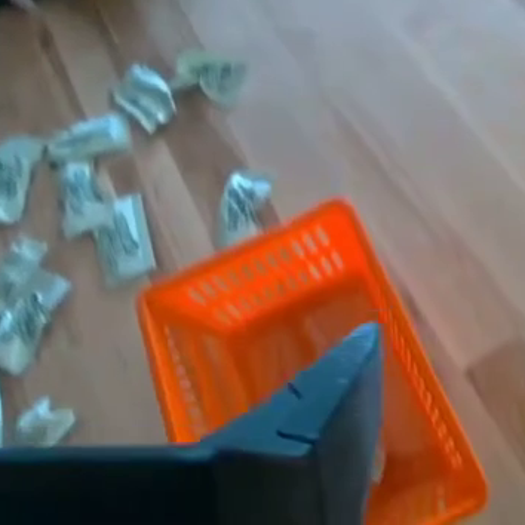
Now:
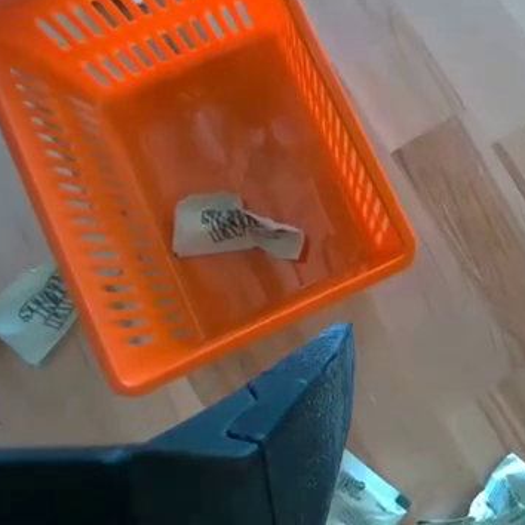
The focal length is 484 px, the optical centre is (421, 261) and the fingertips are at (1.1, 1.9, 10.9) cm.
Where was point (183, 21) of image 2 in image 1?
[291, 273]
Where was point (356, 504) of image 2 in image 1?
out of view
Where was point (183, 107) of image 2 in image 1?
[285, 334]
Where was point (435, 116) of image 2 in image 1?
[500, 335]
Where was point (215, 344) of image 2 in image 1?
out of view
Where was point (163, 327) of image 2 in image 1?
out of view
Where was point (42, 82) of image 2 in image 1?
[184, 329]
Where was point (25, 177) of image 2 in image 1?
[162, 401]
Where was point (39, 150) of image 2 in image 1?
[175, 381]
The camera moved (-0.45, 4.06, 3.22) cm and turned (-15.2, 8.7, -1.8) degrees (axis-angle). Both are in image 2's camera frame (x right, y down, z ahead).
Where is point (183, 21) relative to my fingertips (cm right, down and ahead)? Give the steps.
Same point in image 1: (291, 273)
Lens distortion: small
Without the rotation = (291, 273) rotated by (15.2, -8.7, 1.8) degrees = (204, 133)
Shift in y = 133 - 21 = 112 px
Pixels from centre = 133 - 261 = -128 px
Depth = (focal length · move down - pixels from centre · move ahead) / shift = (484 · 4.06 - (-128) · 3.22) / 112 = (1965.04 - (-412.16)) / 112 = 2377.2 / 112 = 21.2 cm
Right of the camera ≈ -10.6 cm
Down from the camera ≈ -10.6 cm
Offset = (right, down, depth) - fingertips = (-10.6, -10.6, 21.2) - (1.1, 1.9, 10.9) = (-11.7, -12.5, 10.3) cm
Between the fingers? no
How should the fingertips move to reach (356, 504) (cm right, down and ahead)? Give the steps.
Same point in image 1: out of view, so can't triangulate
Depth ≈ 21.0 cm
Right of the camera = (x - centre x) · depth / focal length = (356 - 421) · 21.0 / 484 = -2.8 cm
Down from the camera = (y - centre y) · depth / focal length = (504 - 261) · 21.0 / 484 = 10.5 cm
Offset = (right, down, depth) - fingertips = (-2.8, 10.5, 21.0) - (1.1, 1.9, 10.9) = (-3.9, 8.6, 10.1) cm
Between the fingers? no
